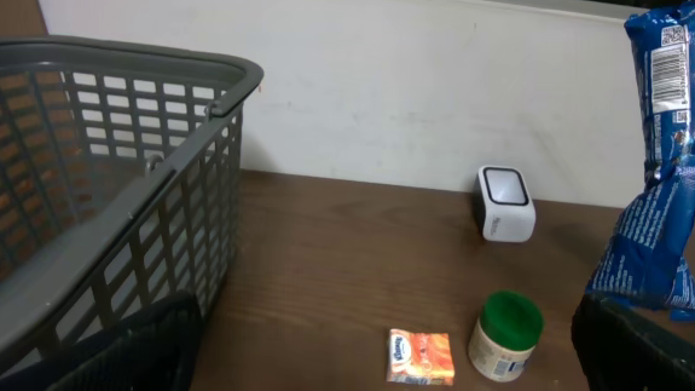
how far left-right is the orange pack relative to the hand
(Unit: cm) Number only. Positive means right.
+4.0
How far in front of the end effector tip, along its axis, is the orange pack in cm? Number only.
23.4
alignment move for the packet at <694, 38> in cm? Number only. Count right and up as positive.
+17.1, +4.5
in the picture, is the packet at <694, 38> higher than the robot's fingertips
yes
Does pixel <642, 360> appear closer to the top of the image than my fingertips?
no
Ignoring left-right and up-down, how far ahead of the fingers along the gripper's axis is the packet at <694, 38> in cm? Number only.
15.5
